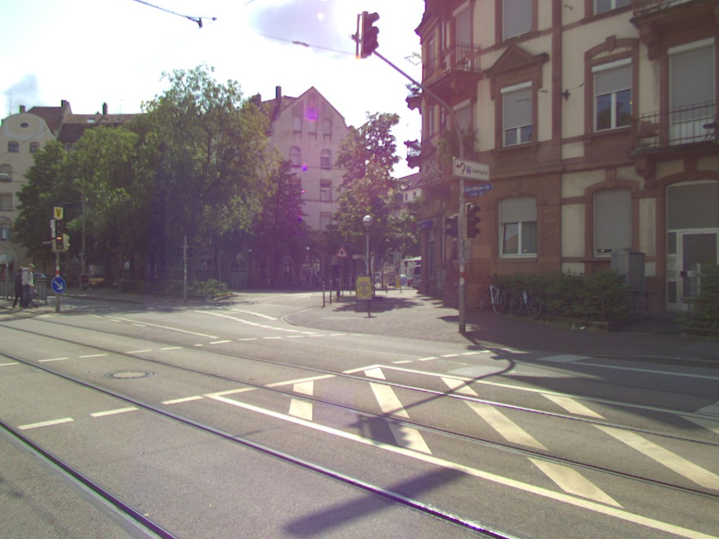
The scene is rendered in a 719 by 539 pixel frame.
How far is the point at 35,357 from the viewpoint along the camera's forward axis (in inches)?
360

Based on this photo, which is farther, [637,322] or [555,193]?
[555,193]

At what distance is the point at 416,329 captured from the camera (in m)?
15.2

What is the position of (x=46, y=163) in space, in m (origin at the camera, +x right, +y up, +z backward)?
(-28.63, 9.47, -48.53)

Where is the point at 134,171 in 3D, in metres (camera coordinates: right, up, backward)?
(-13.63, 5.81, -32.74)

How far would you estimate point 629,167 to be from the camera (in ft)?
58.7

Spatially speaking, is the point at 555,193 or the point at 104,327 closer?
the point at 104,327

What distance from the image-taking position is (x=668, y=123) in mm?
17241

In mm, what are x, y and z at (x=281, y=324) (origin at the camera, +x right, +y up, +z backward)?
(-2366, -1608, -16865)

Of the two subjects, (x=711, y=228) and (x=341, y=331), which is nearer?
(x=341, y=331)

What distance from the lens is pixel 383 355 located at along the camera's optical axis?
32.6ft

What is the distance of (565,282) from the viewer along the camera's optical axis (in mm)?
15641

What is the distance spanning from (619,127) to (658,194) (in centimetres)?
224

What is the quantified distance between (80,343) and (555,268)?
1452 cm

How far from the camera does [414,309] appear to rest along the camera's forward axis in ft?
69.8

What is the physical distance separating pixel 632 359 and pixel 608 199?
9283 millimetres

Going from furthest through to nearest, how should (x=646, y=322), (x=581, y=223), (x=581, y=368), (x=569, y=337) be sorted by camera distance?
(x=581, y=223) > (x=646, y=322) > (x=569, y=337) > (x=581, y=368)

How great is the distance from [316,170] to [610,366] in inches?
2079

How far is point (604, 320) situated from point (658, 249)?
4643mm

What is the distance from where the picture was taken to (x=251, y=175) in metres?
32.0

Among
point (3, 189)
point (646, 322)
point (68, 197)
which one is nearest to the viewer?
point (646, 322)

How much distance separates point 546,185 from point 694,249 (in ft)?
14.6

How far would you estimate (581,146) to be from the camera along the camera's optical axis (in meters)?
18.8
